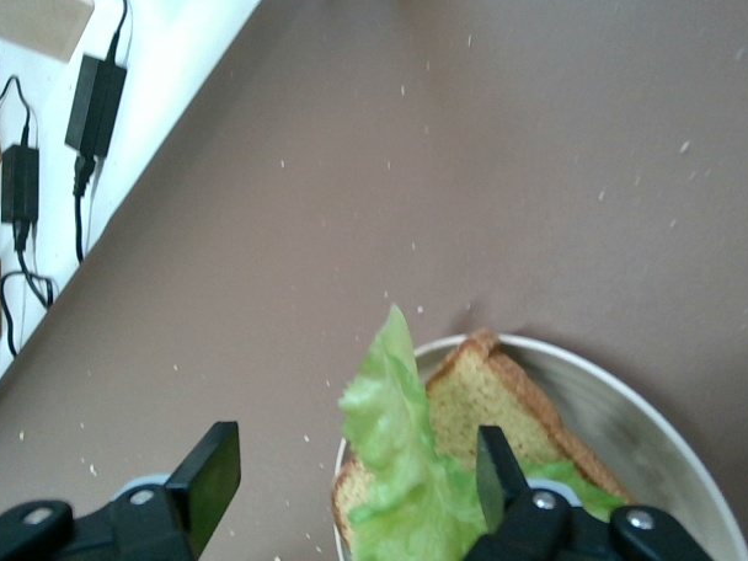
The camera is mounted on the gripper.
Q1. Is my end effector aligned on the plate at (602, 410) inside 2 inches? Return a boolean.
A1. false

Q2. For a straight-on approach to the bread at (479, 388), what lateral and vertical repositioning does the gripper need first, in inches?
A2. right by 2.0 inches and up by 0.0 inches

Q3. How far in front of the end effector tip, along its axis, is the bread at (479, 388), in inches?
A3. 1.9 inches

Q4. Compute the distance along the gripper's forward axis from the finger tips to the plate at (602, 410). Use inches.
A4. 1.6 inches

